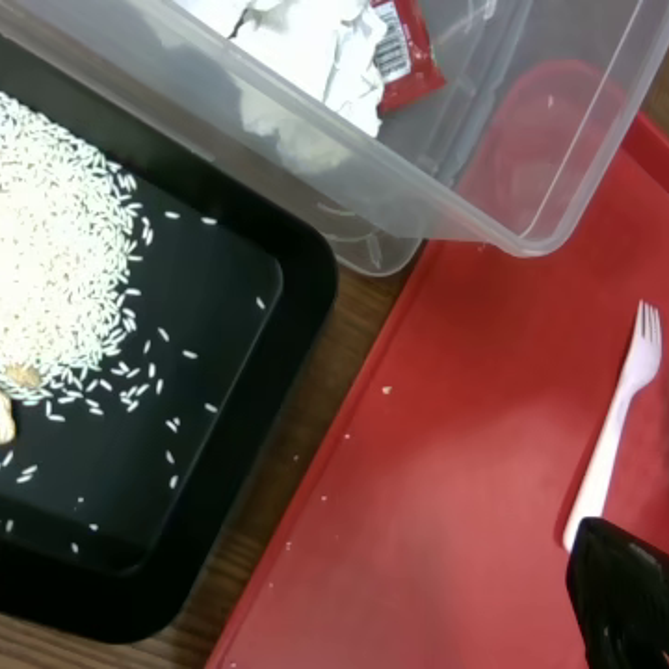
fingertip-to-white plastic fork lateral offset	right by 8.7 inches
TCP correction for the red snack wrapper	right by 2.4 inches; up by 2.3 inches
forward reach from the jaw tips to the white plastic fork	10.0 inches
forward TCP travel left to the red snack wrapper	9.5 inches
